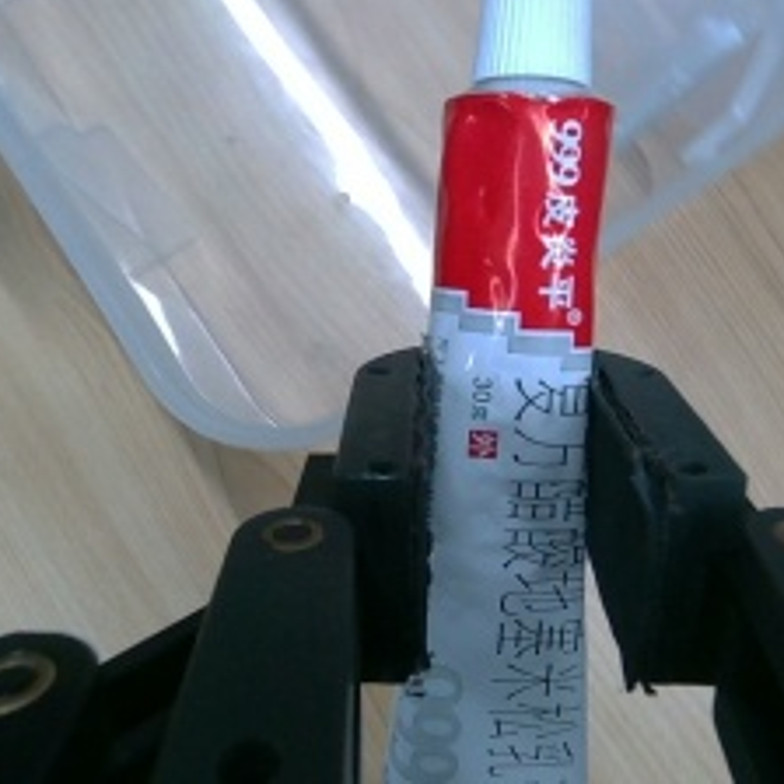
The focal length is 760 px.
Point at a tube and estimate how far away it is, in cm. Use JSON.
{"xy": [491, 708], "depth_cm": 9.6}
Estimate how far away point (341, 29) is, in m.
0.295
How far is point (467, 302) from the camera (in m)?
0.095
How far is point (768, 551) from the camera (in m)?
0.069
